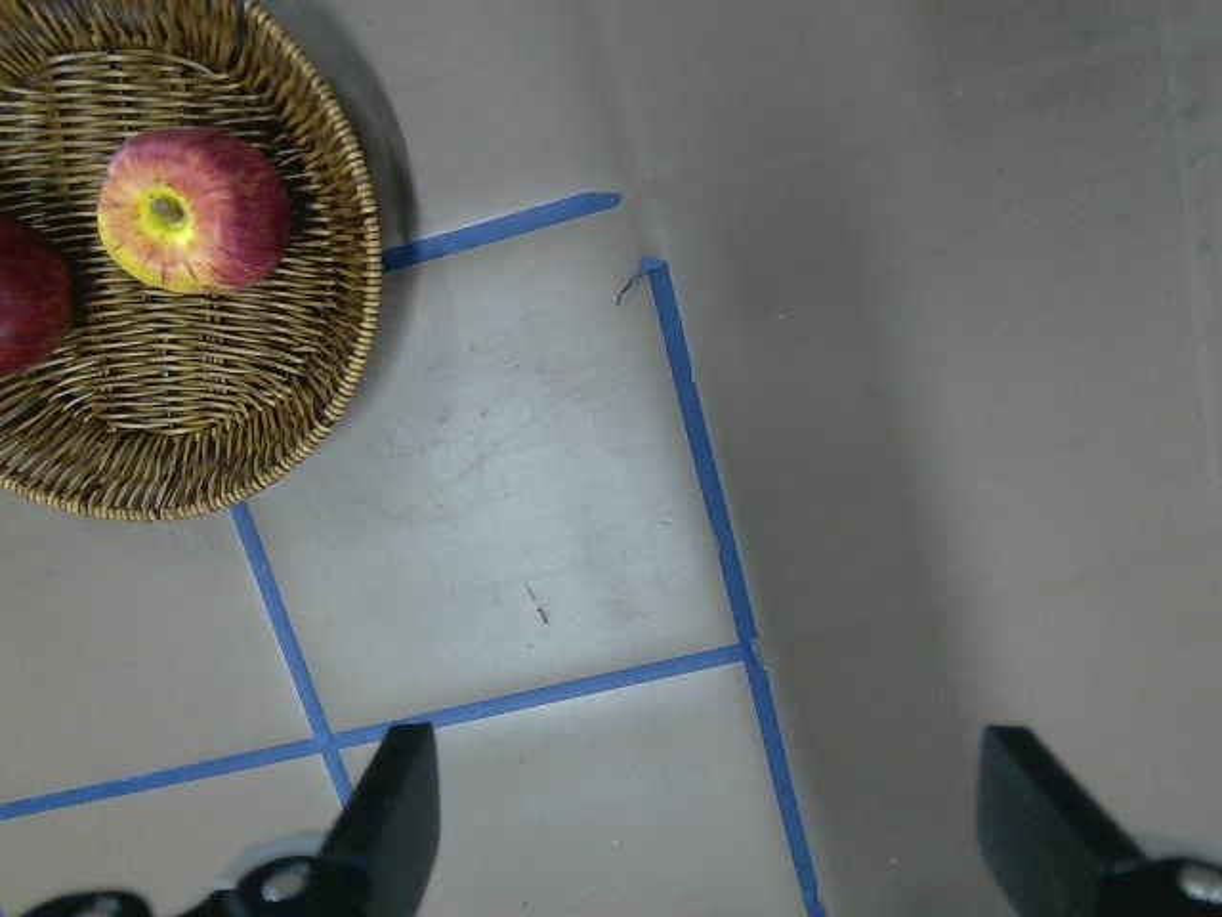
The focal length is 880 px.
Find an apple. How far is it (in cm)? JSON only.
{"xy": [193, 205], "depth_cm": 35.0}
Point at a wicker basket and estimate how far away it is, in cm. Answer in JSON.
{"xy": [176, 402], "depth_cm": 43.0}
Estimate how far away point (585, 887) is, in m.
0.488
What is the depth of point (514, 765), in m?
0.473
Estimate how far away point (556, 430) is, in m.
0.430
